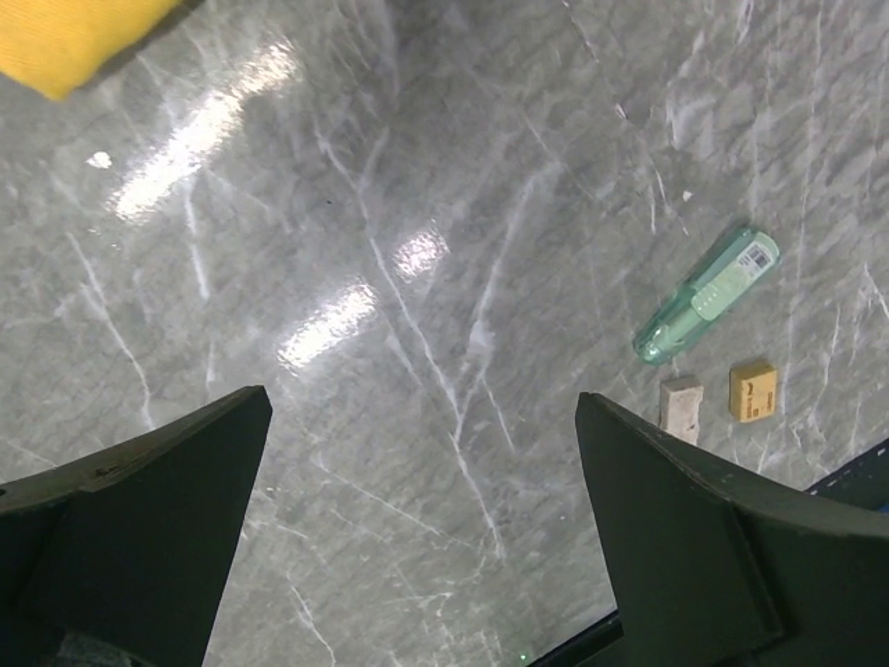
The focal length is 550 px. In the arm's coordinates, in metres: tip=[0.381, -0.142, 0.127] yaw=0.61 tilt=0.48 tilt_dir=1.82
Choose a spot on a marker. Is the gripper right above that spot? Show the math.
Marker: pixel (707, 295)
Spot straight below the gripper: (387, 271)
Error right in the image ≈ 0.161 m
Error up in the image ≈ -0.016 m
Image right, in the arm's axes = (cos(yaw), sin(yaw)) = (cos(0.61), sin(0.61)) = (0.820, 0.573)
Image up, in the arm's axes = (-sin(yaw), cos(yaw)) = (-0.573, 0.820)
Move = error right × image right + error up × image up = 0.161 × (0.820, 0.573) + (-0.016) × (-0.573, 0.820) = (0.141, 0.079) m
Target = tip + move = (0.381, -0.142) + (0.141, 0.079) = (0.522, -0.063) m
Length of the move = √(0.141² + 0.079²) = 0.162 m
Lined up (within 0.02 m)? 0.162 ≥ 0.02, so no
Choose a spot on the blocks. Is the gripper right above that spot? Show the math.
Blocks: pixel (750, 391)
Spot straight below the gripper: (387, 271)
Error right in the image ≈ 0.205 m
Error up in the image ≈ -0.079 m
Image right, in the arm's axes = (cos(yaw), sin(yaw)) = (cos(0.61), sin(0.61)) = (0.820, 0.573)
Image up, in the arm's axes = (-sin(yaw), cos(yaw)) = (-0.573, 0.820)
Move = error right × image right + error up × image up = 0.205 × (0.820, 0.573) + (-0.079) × (-0.573, 0.820) = (0.213, 0.053) m
Target = tip + move = (0.381, -0.142) + (0.213, 0.053) = (0.594, -0.089) m
Length of the move = √(0.213² + 0.053²) = 0.219 m
Lined up (within 0.02 m)? 0.219 ≥ 0.02, so no
